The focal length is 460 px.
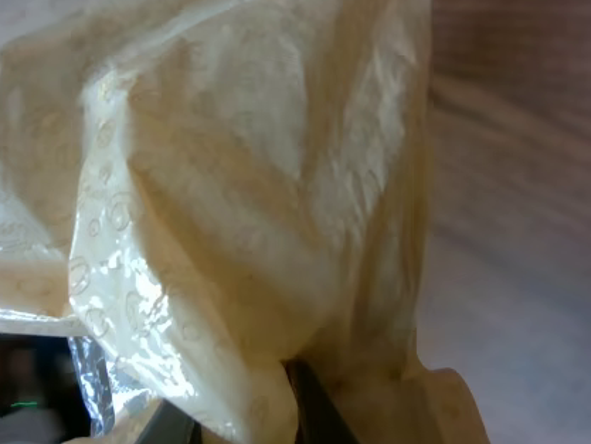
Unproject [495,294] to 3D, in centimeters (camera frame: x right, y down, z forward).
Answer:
(10.1, 3.7, 24.6)

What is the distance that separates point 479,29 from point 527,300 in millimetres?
133

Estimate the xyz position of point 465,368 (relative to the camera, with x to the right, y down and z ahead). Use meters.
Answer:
(0.093, 0.081, 0.264)

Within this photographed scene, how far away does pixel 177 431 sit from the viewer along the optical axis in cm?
6.4

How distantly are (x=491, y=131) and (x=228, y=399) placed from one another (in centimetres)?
20.5

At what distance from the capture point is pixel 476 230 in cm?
24.7

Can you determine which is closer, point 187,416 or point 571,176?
point 187,416

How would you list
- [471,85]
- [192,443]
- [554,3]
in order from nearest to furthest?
[192,443] < [554,3] < [471,85]

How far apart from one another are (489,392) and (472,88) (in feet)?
0.522

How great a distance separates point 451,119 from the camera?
0.246 meters

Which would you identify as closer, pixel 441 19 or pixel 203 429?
pixel 203 429

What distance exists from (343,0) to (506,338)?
0.193 meters

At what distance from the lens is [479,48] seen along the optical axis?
0.230 meters

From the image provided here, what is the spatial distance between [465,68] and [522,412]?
17.6 cm

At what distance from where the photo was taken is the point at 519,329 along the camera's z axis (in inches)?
9.44

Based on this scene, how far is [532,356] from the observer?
0.780 feet

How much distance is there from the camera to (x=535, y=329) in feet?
0.768

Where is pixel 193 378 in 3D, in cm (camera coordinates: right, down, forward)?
(-1.7, 2.6, 7.6)

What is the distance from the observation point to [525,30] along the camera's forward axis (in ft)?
0.706

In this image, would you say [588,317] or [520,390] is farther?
[520,390]

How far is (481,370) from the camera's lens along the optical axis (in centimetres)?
25.8

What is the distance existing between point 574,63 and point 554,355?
0.435ft

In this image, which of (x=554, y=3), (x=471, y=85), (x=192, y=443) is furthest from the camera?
(x=471, y=85)
